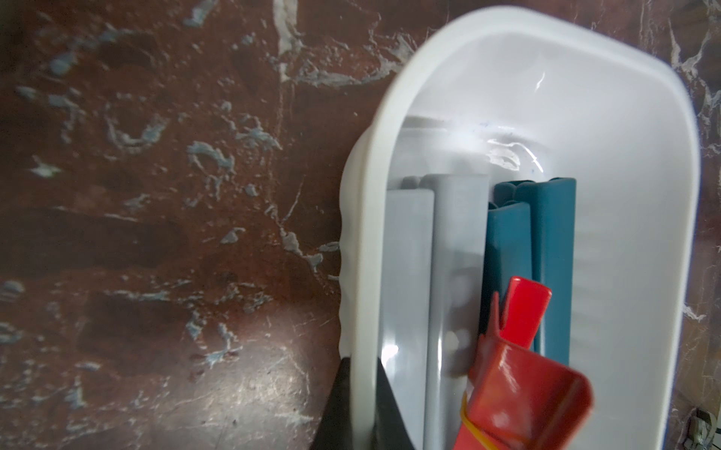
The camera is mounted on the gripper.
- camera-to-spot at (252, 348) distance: 4.5 in
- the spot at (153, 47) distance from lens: 3.6 in
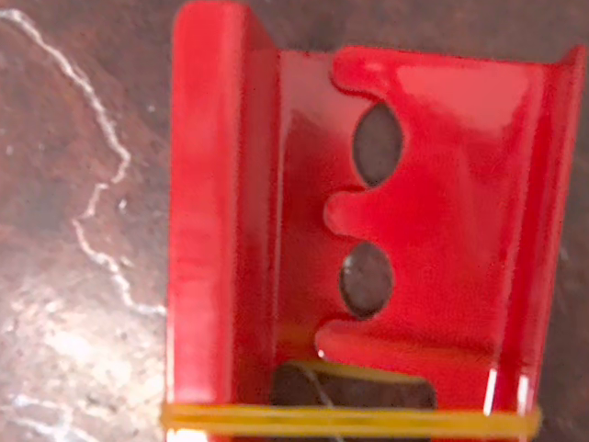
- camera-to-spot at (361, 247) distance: 3.8 in
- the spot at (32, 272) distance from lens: 4.1 in
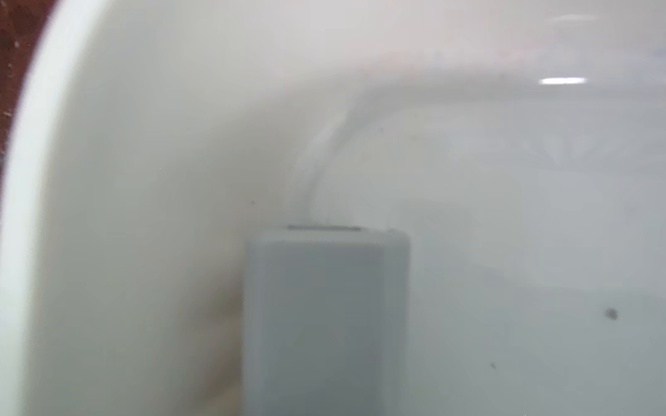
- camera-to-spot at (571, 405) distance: 3.6 in
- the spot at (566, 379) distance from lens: 3.6 in
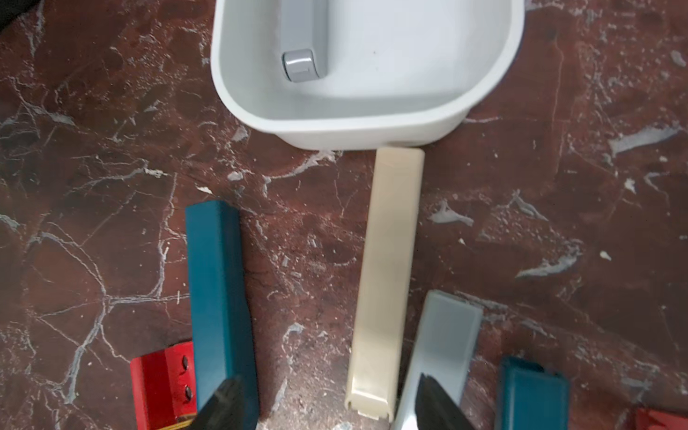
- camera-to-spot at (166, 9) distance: 11.1 in
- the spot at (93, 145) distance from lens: 10.8 in
